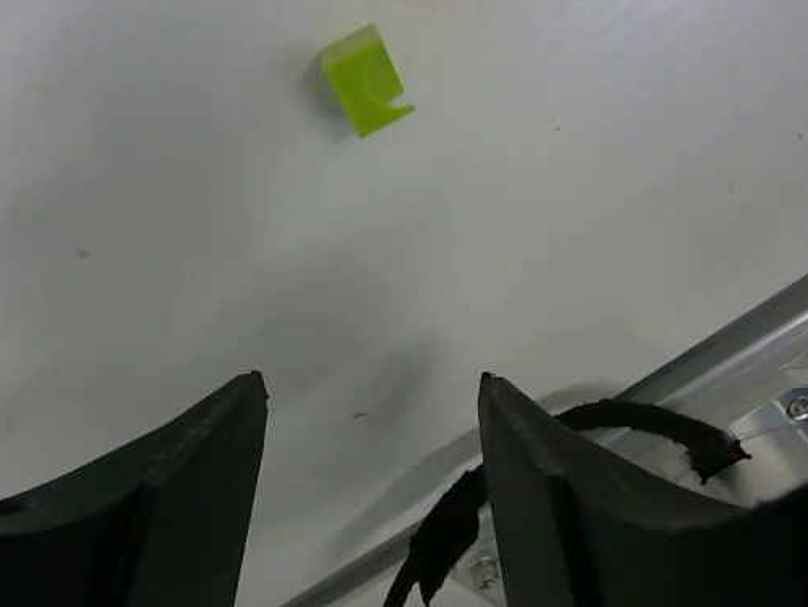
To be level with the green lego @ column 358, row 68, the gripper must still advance 3.3 centimeters.
